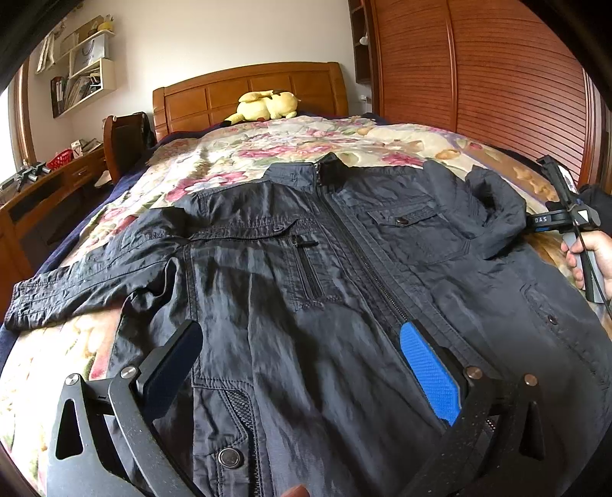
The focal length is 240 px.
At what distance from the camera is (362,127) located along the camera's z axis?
1.03 m

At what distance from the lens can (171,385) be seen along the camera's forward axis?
0.235ft

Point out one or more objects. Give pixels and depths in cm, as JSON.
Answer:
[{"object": "yellow plush toy", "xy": [264, 107], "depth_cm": 122.9}, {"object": "dark jacket", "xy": [344, 275], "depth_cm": 23.7}]

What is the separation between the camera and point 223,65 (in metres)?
1.20

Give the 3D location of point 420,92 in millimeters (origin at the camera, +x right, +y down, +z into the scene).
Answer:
(641, -877, 908)

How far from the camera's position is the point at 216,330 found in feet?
0.61

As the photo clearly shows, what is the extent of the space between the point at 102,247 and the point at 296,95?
5.293 feet

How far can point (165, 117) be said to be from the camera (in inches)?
48.78

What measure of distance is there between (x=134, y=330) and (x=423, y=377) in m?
0.24

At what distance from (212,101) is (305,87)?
2.187 feet

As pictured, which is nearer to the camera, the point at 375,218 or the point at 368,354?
the point at 368,354

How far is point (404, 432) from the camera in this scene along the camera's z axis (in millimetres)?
97

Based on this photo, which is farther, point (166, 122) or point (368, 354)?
point (166, 122)

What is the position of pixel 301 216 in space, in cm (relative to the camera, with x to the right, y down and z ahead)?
(0.3, -6.0, 34.9)

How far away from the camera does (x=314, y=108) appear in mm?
1484

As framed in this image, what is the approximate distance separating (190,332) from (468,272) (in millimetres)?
272

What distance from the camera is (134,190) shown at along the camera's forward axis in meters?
0.67

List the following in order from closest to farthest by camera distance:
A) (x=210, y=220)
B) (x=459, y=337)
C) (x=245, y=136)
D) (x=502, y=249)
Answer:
(x=459, y=337) < (x=502, y=249) < (x=210, y=220) < (x=245, y=136)
